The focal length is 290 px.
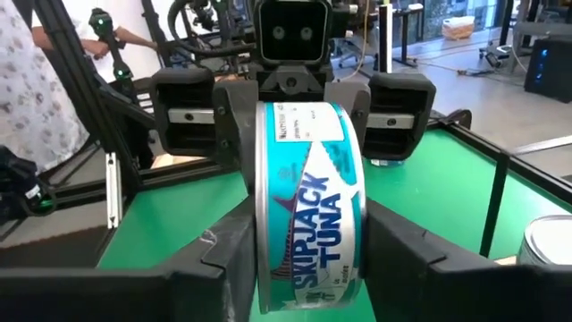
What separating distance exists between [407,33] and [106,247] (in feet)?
15.334

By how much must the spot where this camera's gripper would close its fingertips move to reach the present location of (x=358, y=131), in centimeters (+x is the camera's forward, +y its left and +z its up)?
(7.3, -3.6, 3.6)

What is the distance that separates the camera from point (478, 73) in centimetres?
350.3

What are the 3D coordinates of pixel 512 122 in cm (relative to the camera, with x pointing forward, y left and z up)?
(239.5, -189.2, 31.3)

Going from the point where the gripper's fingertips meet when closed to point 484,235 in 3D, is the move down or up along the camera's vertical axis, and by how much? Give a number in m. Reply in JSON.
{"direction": "down", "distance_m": 0.057}

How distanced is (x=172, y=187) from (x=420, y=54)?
4.565 m

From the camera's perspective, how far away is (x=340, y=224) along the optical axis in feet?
0.286

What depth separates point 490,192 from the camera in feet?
1.520

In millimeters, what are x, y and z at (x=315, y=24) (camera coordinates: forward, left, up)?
(186, -19, 87)

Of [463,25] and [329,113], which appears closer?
[329,113]

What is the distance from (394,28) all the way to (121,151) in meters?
4.272

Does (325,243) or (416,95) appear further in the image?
(416,95)

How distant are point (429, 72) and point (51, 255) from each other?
4245 mm

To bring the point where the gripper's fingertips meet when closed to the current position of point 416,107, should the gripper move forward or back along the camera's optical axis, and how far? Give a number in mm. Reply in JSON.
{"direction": "forward", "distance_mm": 87}

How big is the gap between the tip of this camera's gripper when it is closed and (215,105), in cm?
10.4

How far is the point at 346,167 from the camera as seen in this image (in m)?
0.092

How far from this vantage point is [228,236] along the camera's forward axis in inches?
2.81

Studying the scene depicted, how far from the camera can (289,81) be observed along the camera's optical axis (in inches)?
7.94

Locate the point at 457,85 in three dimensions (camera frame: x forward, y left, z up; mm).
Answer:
(3352, -1997, 862)

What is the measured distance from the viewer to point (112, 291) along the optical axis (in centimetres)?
3.4

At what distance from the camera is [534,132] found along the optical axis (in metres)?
2.202

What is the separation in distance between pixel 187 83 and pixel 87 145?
3.665 metres

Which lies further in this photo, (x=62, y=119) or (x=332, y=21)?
(x=62, y=119)

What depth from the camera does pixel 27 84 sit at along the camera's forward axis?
2.458m

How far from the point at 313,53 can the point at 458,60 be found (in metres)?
4.571

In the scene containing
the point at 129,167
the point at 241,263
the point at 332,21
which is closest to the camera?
the point at 241,263

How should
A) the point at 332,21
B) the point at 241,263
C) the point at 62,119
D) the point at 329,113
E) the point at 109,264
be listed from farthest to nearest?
the point at 62,119 > the point at 109,264 > the point at 332,21 > the point at 329,113 > the point at 241,263
